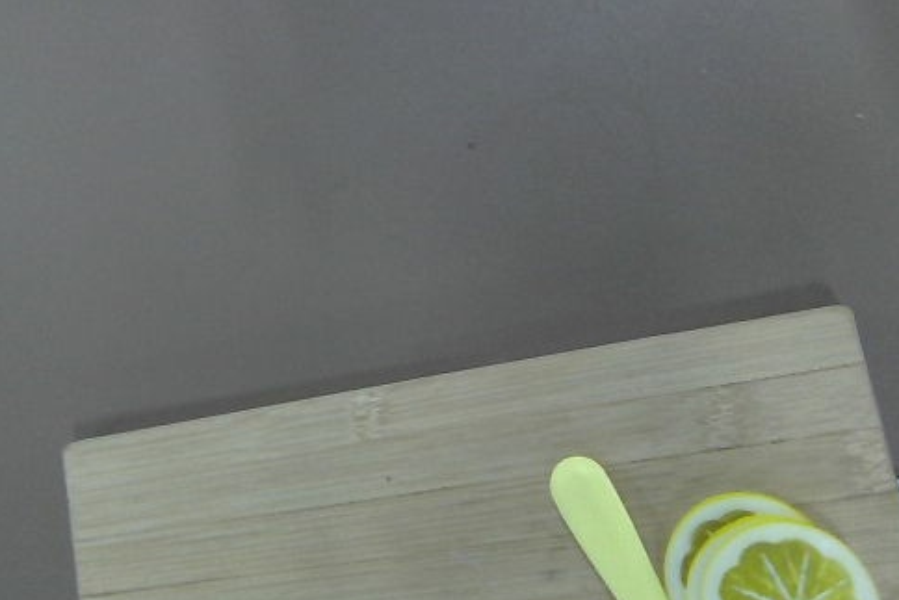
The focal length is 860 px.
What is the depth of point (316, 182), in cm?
37.9
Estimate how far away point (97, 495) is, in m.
0.369
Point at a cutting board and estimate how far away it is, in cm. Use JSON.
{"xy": [377, 502], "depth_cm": 33.9}
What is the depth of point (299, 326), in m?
0.373
